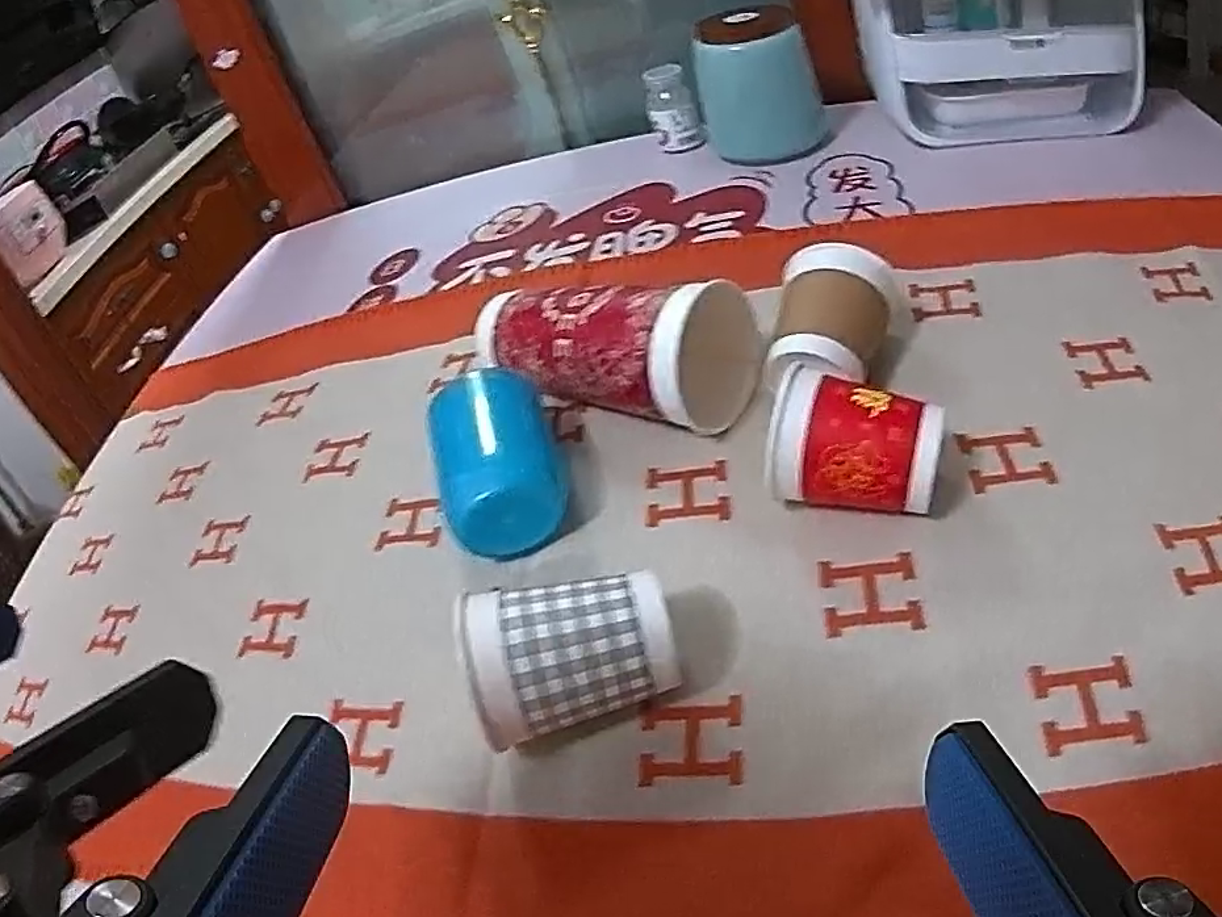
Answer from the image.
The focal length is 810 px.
If things can only be pushed leftward in the camera's view, which of the grey checked paper cup at (569, 653) or the teal canister should be pushed to widen the gap between them?
the grey checked paper cup
Which of the grey checked paper cup at (569, 653) or the teal canister does not have the other one to its left, from the camera's view?
the grey checked paper cup
